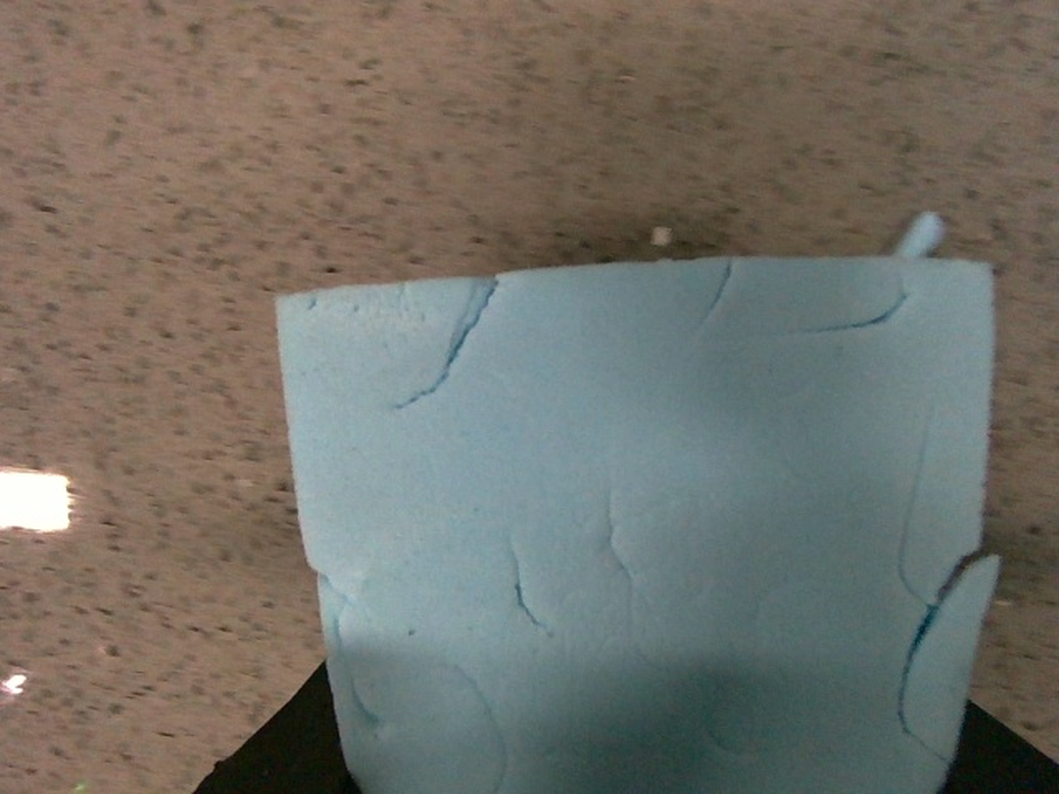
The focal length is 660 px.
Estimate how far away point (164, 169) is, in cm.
13.5
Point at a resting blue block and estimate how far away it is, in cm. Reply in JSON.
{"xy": [641, 520], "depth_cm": 5.7}
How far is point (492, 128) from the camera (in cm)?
12.9
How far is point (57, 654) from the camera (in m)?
0.144
